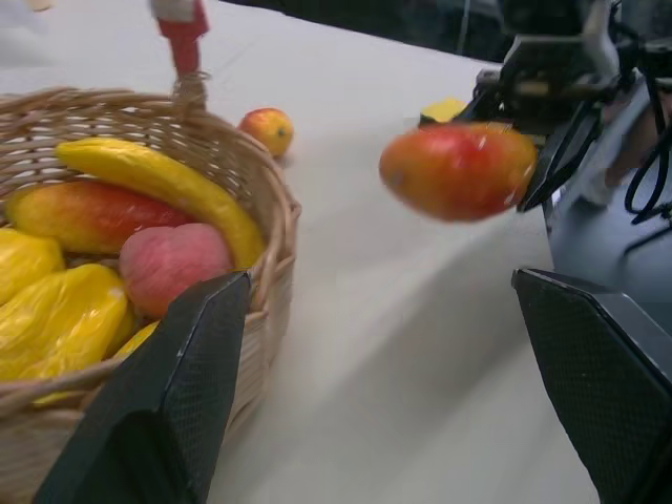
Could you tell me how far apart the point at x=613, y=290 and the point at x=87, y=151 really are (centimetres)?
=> 26 centimetres
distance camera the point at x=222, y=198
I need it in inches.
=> 10 inches
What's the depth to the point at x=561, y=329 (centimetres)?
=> 8 centimetres
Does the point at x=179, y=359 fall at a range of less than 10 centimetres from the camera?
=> Yes
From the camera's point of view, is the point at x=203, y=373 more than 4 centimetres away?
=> Yes
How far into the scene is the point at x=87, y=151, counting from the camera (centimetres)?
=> 24 centimetres
